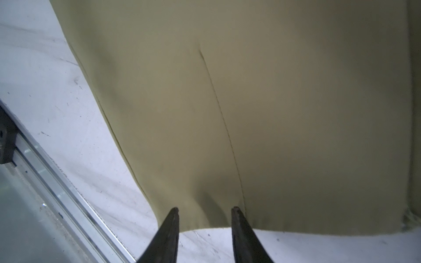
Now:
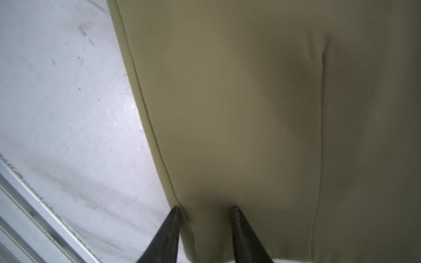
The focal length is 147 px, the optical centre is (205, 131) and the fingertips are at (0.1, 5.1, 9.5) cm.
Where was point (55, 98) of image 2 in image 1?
[71, 124]
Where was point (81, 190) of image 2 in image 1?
[92, 180]
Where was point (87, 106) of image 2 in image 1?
[85, 126]
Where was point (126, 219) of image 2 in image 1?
[117, 198]
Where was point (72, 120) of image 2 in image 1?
[81, 136]
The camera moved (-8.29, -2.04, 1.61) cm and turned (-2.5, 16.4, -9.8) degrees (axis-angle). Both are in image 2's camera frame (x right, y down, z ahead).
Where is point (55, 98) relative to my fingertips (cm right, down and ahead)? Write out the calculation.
In image 1: (71, 124)
Lens distortion: small
Without the rotation = (71, 124) rotated by (2.5, -16.4, 9.8) degrees = (-33, 76)
Parallax in x = -33 − 55 = -88 px
Pixels from centre = -33 − 205 = -238 px
Depth = (focal length × move right − pixels from centre × move ahead) / parallax = (147 × (-8.29) − (-238) × 1.61) / (-88) = (-1218.63 − (-383.18)) / (-88) = -835.45 / (-88) = 9.5 cm
Right of the camera = (x − centre x) × depth / focal length = (55 − 205) × 9.5 / 147 = -9.7 cm
Down from the camera = (y − centre y) × depth / focal length = (98 − 131) × 9.5 / 147 = -2.1 cm
Offset = (right, down, depth) − fingertips = (-9.7, -2.1, 9.5) − (0.1, 5.1, 9.5) = (-9.8, -7.2, 0.0) cm
Between the fingers? no
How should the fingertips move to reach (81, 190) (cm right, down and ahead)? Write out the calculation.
In image 1: (92, 180)
Lens distortion: small
Without the rotation = (92, 180) rotated by (2.5, -16.4, 9.8) degrees = (-4, 158)
Parallax in x = -4 − 81 = -85 px
Pixels from centre = -4 − 205 = -209 px
Depth = (focal length × move right − pixels from centre × move ahead) / parallax = (147 × (-8.29) − (-209) × 1.61) / (-85) = (-1218.63 − (-336.49)) / (-85) = -882.14 / (-85) = 10.4 cm
Right of the camera ≈ -8.8 cm
Down from the camera ≈ 3.9 cm
Offset = (right, down, depth) − fingertips = (-8.8, 3.9, 10.4) − (0.1, 5.1, 9.5) = (-8.9, -1.2, 0.9) cm
Between the fingers? no
